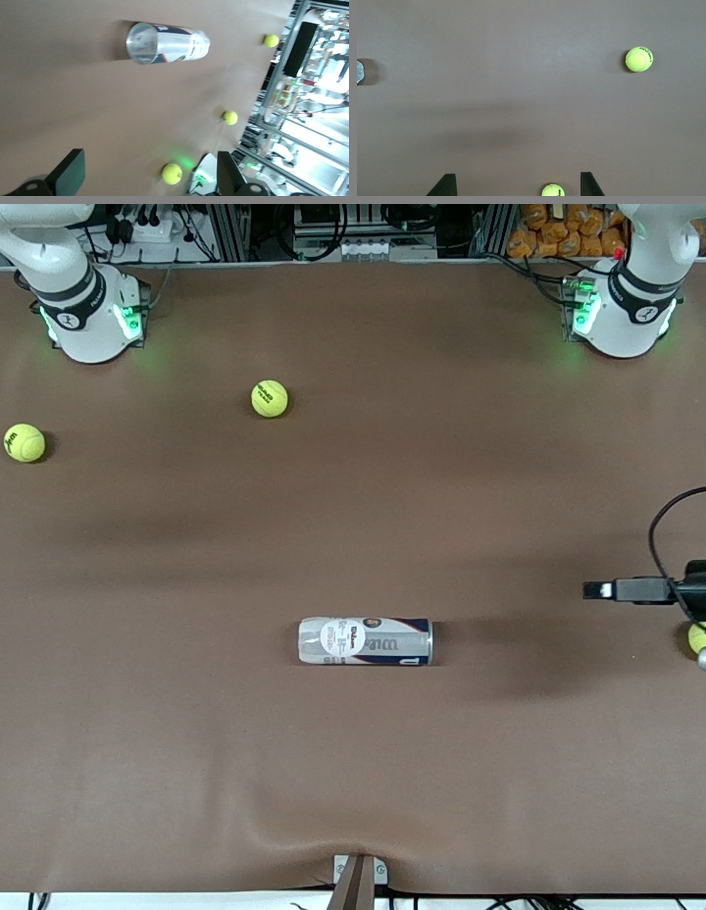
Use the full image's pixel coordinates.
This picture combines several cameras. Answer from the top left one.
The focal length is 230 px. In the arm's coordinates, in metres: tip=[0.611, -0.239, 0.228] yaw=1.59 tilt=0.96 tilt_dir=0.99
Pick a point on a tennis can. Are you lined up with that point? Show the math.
Tennis can: at (166, 44)
Where the gripper would land, going straight down: (20, 65)
Offset right in the image ≈ 0.218 m
Offset up in the image ≈ -0.028 m (measured parallel to the ground, though from here the point appears above the landing spot)
Image right, in the arm's axes = (cos(yaw), sin(yaw)) = (cos(1.59), sin(1.59)) = (-0.019, 1.000)
Image up, in the arm's axes = (-sin(yaw), cos(yaw)) = (-1.000, -0.019)
Move = offset right · image right + offset up · image up = 0.218 · (-0.019, 1.000) + (-0.028) · (-1.000, -0.019) = (0.024, 0.219) m
Goal = tip + move = (0.611, -0.239) + (0.024, 0.219) = (0.635, -0.020) m
Distance to move = √(0.024² + 0.219²) = 0.220 m
Lined up (within 0.02 m)? 0.220 ≥ 0.02, so no
